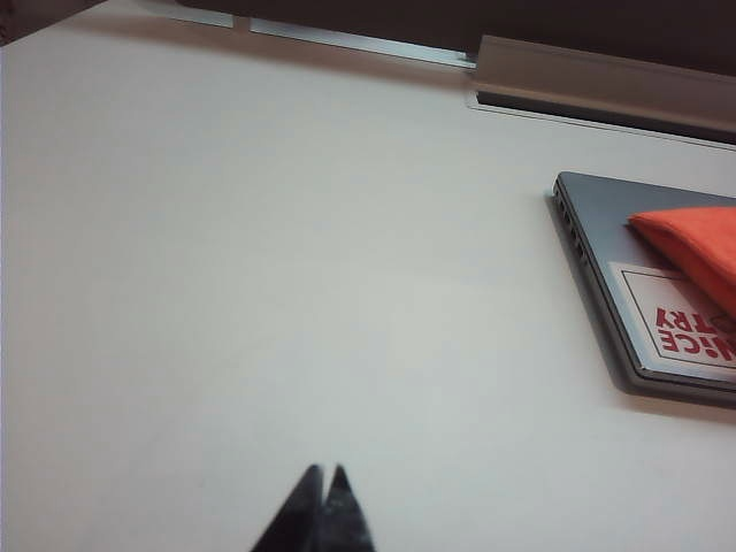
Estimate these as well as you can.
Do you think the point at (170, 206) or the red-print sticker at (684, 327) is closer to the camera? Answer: The red-print sticker at (684, 327)
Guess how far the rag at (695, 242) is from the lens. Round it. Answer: Roughly 34 cm
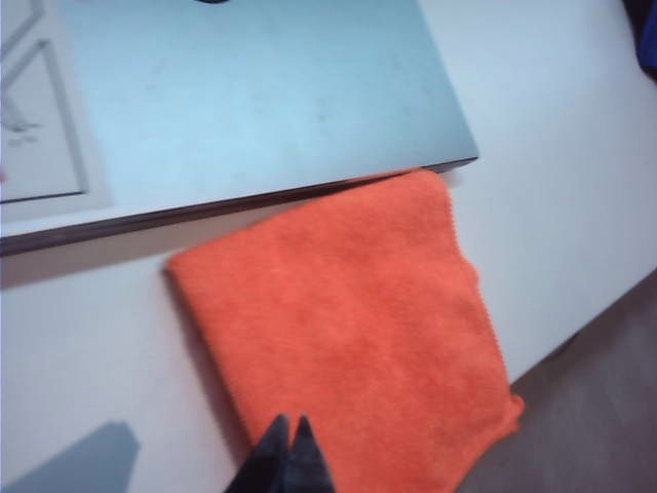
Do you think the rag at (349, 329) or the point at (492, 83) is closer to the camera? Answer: The rag at (349, 329)
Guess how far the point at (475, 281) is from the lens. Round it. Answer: Roughly 27 cm
